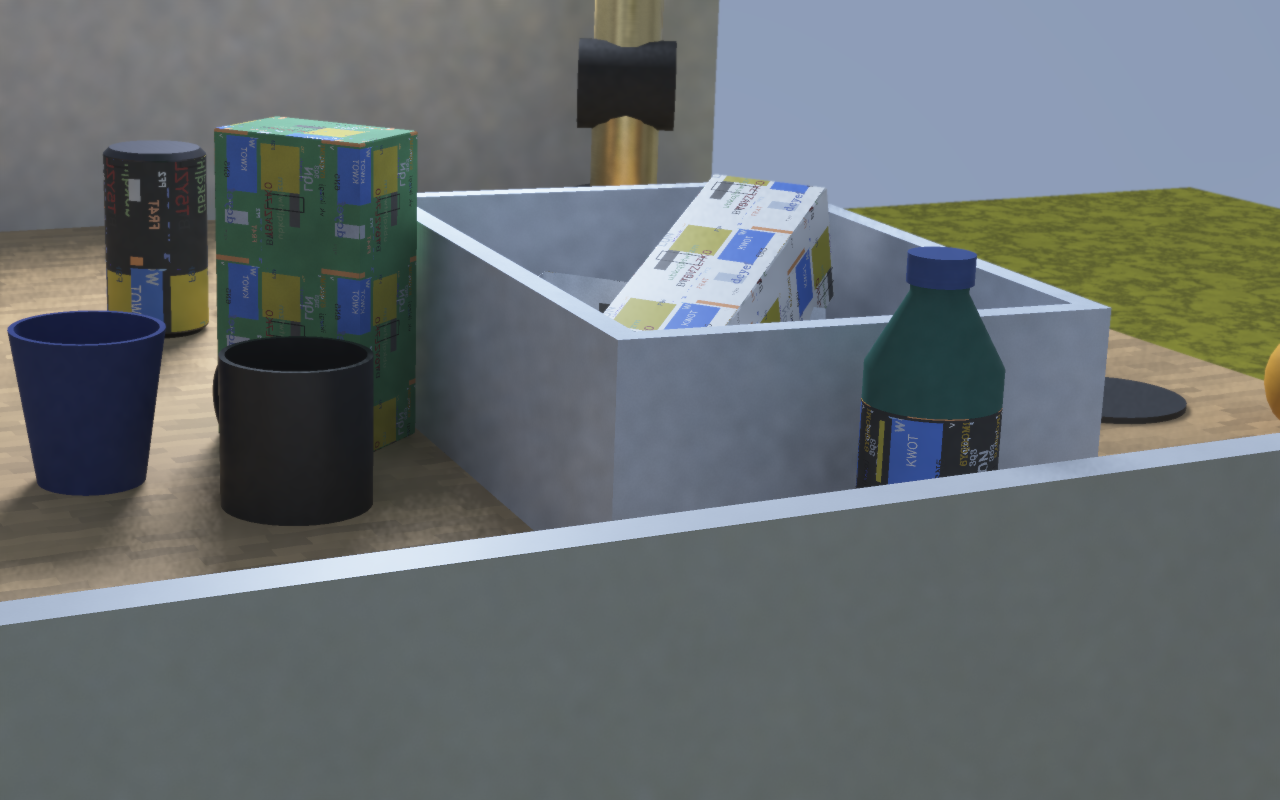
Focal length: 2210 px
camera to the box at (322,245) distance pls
118.2 cm.

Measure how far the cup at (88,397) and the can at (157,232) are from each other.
34.5 cm.

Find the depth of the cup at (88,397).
110.3 cm.

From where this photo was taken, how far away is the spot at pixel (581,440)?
102.6 cm.

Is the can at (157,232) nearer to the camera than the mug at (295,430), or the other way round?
The mug.

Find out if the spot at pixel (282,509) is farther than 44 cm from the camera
Yes.

